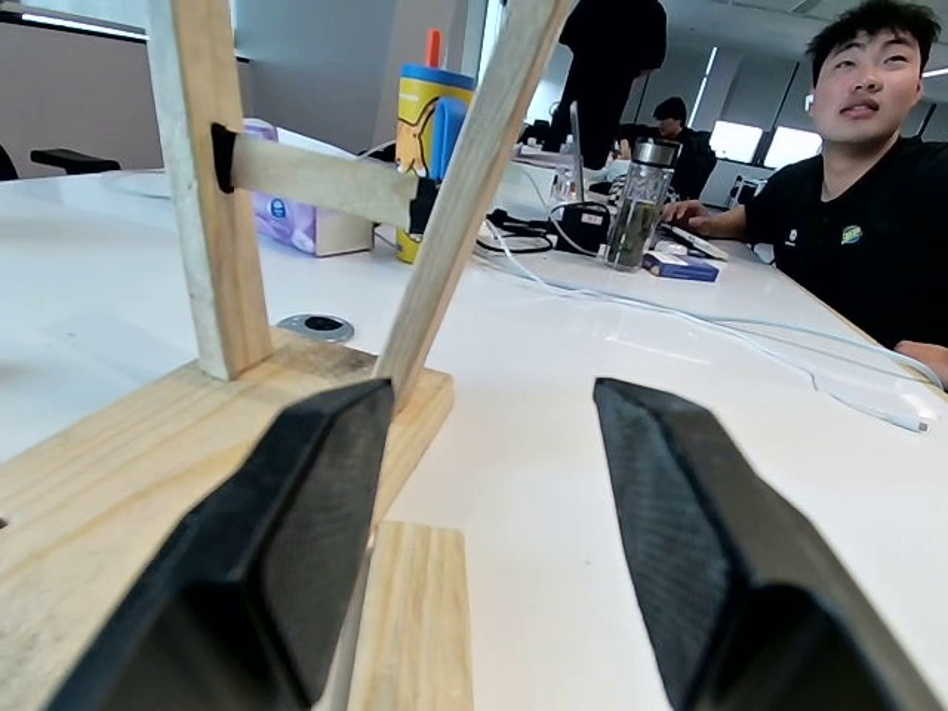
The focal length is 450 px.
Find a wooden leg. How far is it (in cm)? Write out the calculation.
Position in the image: (455, 233)
Opposite edges: (444, 187), (488, 204)
Size in the image = √((488 - 444)² + (204 - 187)²) = 47 px
Real size ≈ 2.0 cm
Distance from the camera = focal length × real size / size in the image = 450 × 2.0 / 47 = 19.1 cm
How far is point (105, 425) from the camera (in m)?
0.191
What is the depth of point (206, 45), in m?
0.200
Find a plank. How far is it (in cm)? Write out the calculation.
Position in the image: (412, 648)
Opposite edges: (362, 616), (468, 616)
Size in the image = 468 - 362 = 106 px
Real size ≈ 3.4 cm
Distance from the camera = focal length × real size / size in the image = 450 × 3.4 / 106 = 14.4 cm
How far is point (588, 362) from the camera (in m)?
0.382
